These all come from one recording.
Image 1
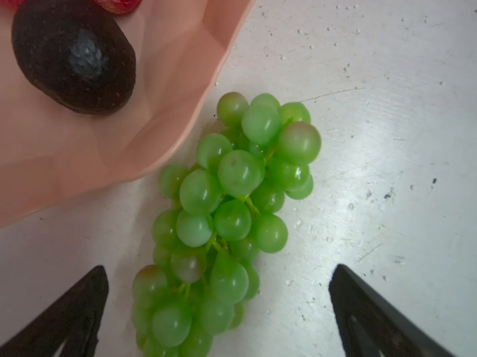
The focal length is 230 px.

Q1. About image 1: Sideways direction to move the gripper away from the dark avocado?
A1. Right.

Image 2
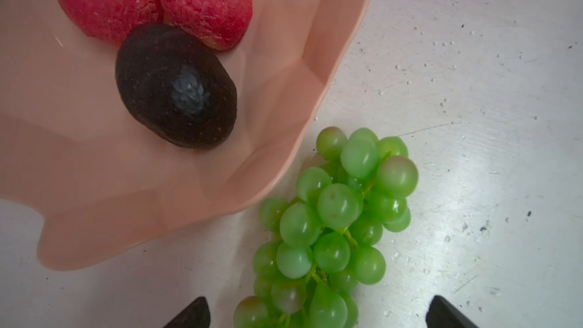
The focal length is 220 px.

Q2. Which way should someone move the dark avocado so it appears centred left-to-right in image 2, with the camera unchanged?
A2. Right.

